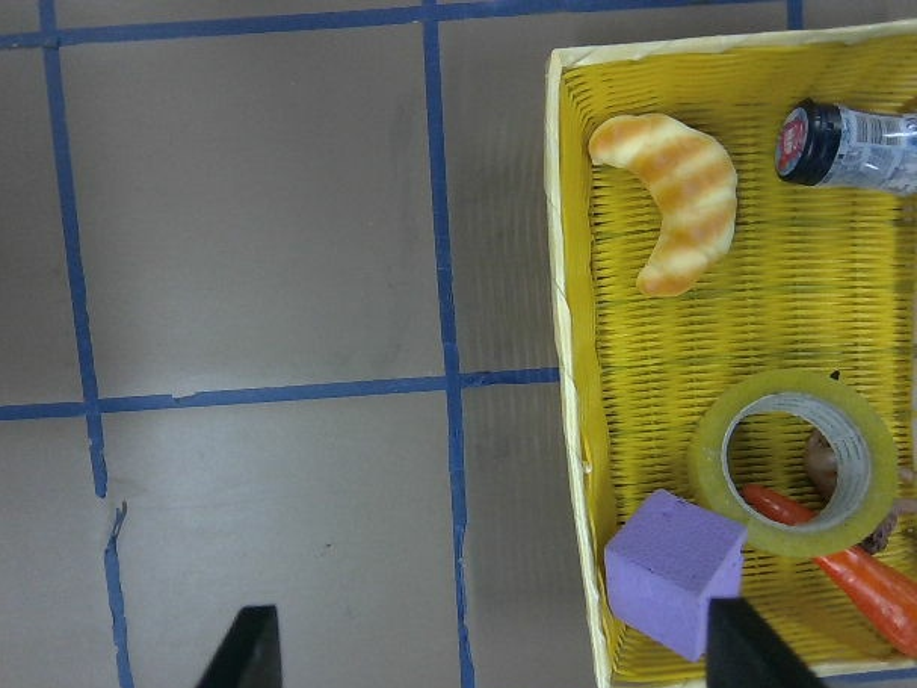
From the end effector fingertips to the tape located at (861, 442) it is 34.7 cm.
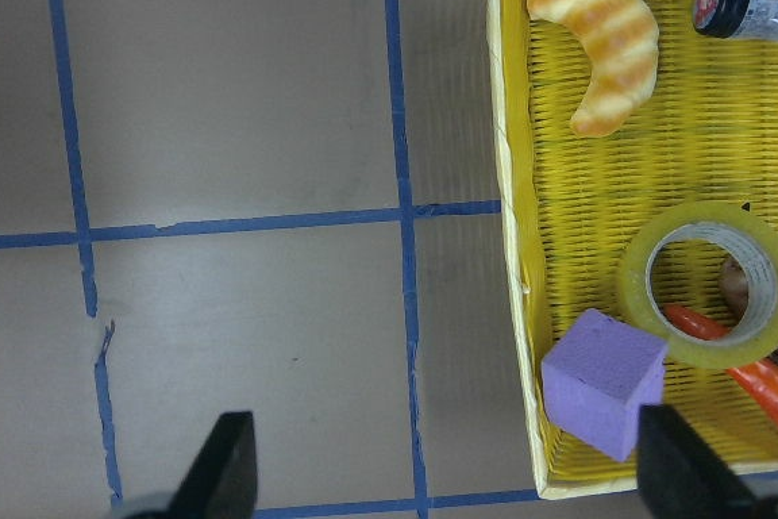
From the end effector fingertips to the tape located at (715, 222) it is 33.5 cm.
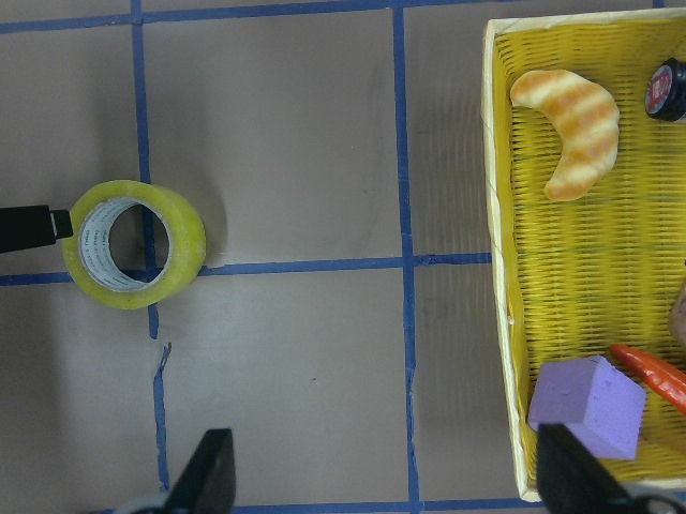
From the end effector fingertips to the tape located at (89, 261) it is 36.4 cm.
